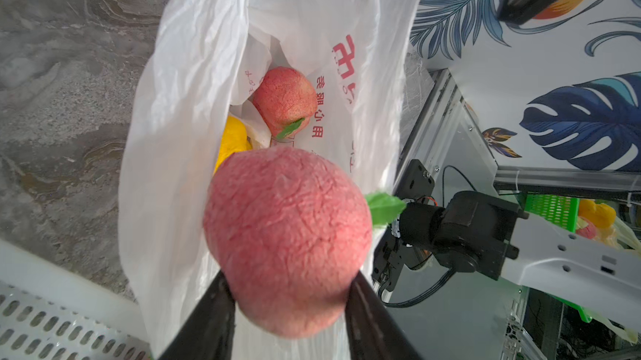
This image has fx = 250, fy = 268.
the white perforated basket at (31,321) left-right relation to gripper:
Left
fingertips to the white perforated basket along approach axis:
2.0 inches
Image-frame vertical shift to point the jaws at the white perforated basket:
Down
